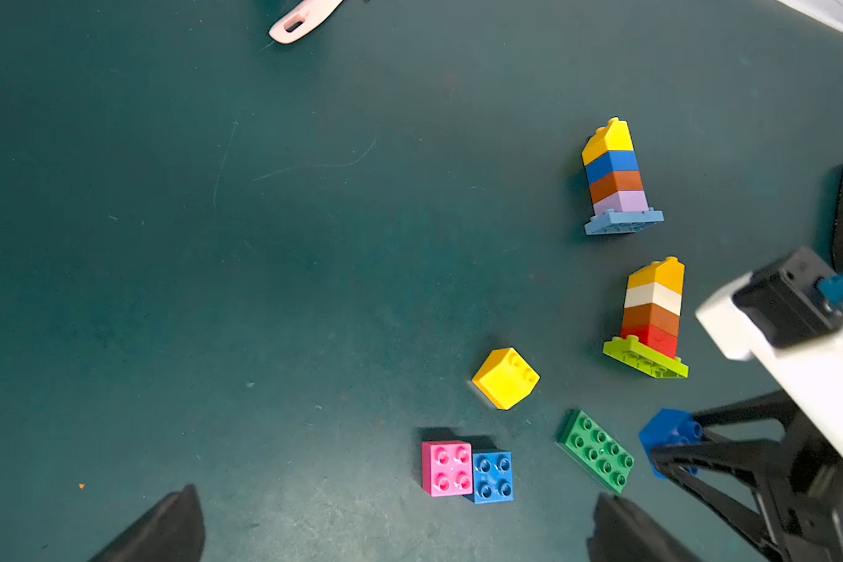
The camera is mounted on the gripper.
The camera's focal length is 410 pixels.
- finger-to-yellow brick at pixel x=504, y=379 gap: 0.229 m.
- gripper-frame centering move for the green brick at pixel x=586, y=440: Right by 0.152 m, then down by 0.165 m.
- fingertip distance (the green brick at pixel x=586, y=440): 0.290 m.
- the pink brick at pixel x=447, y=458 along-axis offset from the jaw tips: 0.148 m.
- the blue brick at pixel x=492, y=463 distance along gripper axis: 0.156 m.
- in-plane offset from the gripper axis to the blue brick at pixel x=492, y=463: Right by 0.069 m, then down by 0.158 m.
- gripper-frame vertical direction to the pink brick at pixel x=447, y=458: Down.
